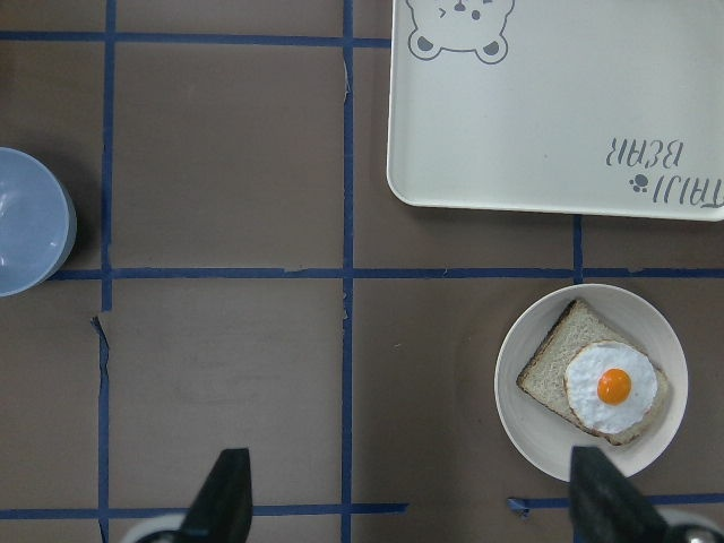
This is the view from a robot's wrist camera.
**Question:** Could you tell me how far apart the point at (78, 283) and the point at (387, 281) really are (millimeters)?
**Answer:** 307

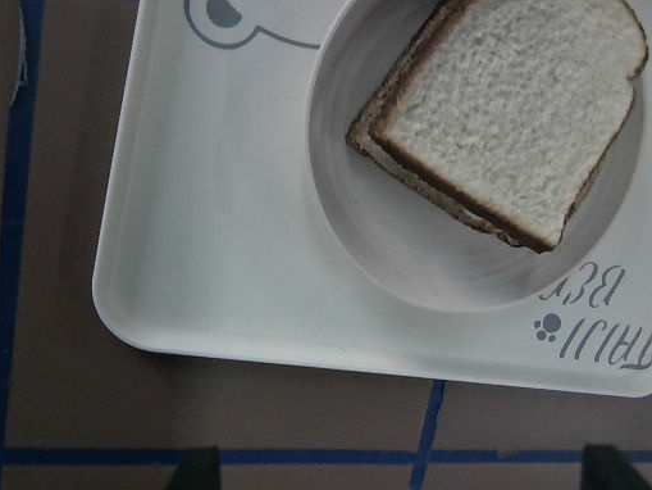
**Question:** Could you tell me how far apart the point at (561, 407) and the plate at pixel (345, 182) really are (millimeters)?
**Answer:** 233

